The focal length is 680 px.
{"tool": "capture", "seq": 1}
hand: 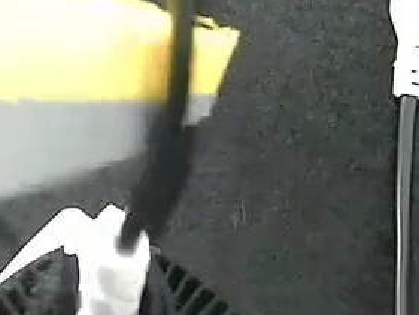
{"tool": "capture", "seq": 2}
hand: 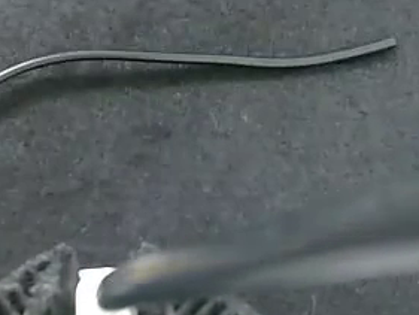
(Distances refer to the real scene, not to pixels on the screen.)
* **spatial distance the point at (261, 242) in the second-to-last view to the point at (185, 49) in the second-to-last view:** 0.12 m.
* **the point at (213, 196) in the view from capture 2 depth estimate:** 0.19 m.
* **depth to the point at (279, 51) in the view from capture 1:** 0.21 m.
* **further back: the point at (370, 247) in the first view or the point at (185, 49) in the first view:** The point at (370, 247) in the first view.
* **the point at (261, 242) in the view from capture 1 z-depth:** 0.20 m.
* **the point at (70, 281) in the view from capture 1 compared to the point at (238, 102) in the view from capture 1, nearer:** The point at (70, 281) in the view from capture 1.
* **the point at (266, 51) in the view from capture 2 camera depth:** 0.21 m.
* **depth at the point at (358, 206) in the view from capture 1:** 0.20 m.
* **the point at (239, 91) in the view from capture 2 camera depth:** 0.21 m.
